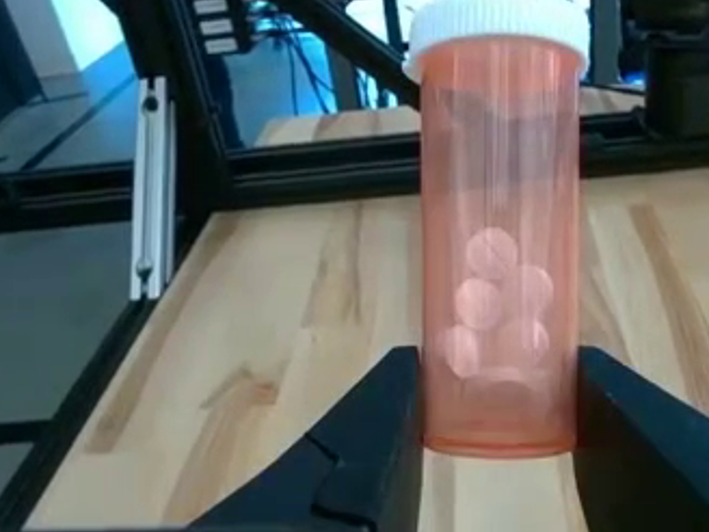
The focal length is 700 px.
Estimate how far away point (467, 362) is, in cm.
9.3
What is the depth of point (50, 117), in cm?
337.2
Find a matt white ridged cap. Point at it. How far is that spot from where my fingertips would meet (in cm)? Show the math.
Where the fingertips would meet: pixel (513, 384), depth ≈ 10.9 cm
Matt white ridged cap: pixel (496, 9), depth ≈ 9.1 cm
Forward = object depth − fingertip depth = 9.1 − 10.9 = -1.8 cm
Right of the fingertips ≈ -0.4 cm
Down from the fingertips ≈ -5.2 cm
Distance = √(forward² + right² + down²) = √((-1.8)² + (-0.4)² + (-5.2)²) = 5.5 cm
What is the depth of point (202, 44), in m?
0.483
